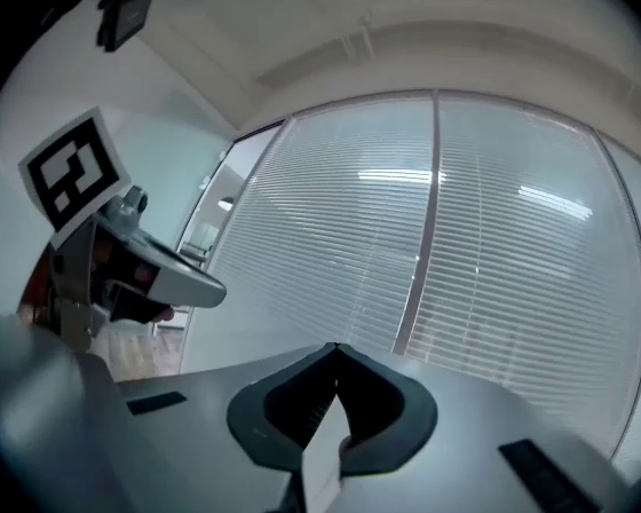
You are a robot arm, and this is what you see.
What's the distance between the spot at (x=177, y=191) and the spot at (x=438, y=168) in millimeters?
2155 mm
What's the z-distance of the spot at (x=176, y=238) from the camera in millimeters?
1474 mm
Give a pixel on any blinds, and its distance along the optical axis in millimeters. Don't guess: give null if it isn't shown.
(x=345, y=252), 578 mm
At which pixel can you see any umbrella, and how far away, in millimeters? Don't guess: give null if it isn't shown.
null
